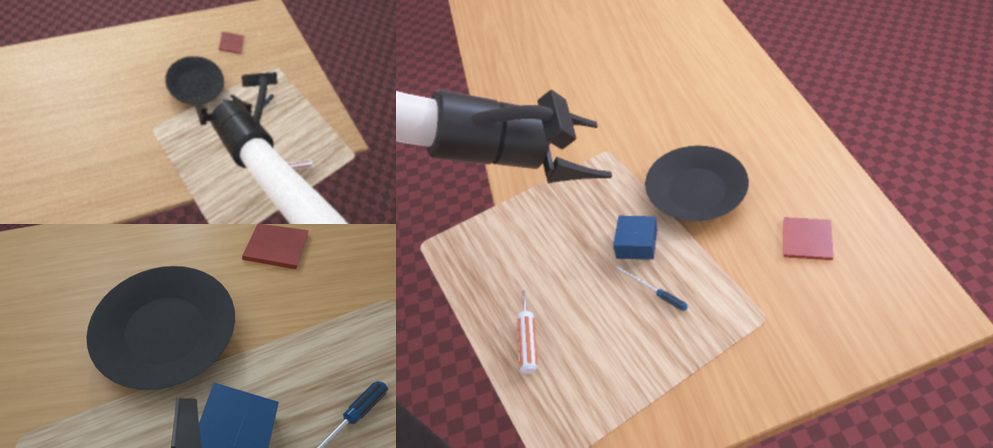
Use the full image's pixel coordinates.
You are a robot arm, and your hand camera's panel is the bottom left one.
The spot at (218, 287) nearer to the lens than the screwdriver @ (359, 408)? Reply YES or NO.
NO
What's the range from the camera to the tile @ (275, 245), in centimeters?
approx. 32.6 cm
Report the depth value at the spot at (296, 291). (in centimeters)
approx. 29.2 cm
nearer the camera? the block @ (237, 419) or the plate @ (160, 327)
the block
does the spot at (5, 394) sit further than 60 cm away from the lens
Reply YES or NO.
NO
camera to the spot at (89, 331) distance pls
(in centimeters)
approx. 27.1 cm
